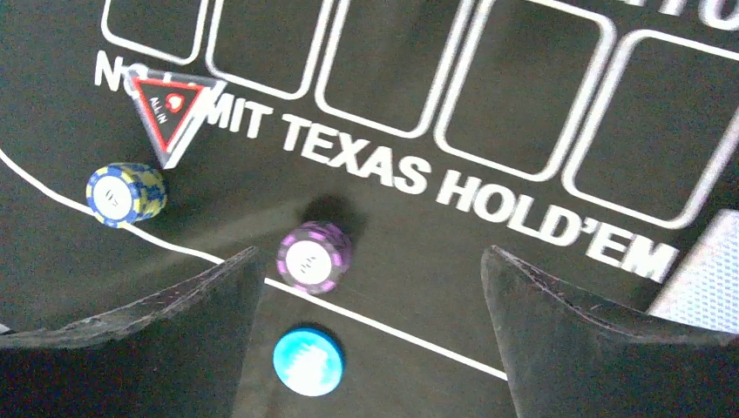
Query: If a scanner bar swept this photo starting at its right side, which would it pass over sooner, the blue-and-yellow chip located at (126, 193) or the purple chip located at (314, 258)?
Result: The purple chip
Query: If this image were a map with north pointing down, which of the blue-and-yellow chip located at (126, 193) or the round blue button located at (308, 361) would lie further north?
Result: The round blue button
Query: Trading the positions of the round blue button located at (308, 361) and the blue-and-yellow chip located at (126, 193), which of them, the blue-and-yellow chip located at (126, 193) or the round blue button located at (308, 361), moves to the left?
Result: The round blue button
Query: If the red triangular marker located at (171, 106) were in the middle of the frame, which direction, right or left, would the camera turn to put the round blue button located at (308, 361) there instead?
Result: Right
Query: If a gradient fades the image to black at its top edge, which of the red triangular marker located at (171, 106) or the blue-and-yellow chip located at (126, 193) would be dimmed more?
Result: The red triangular marker
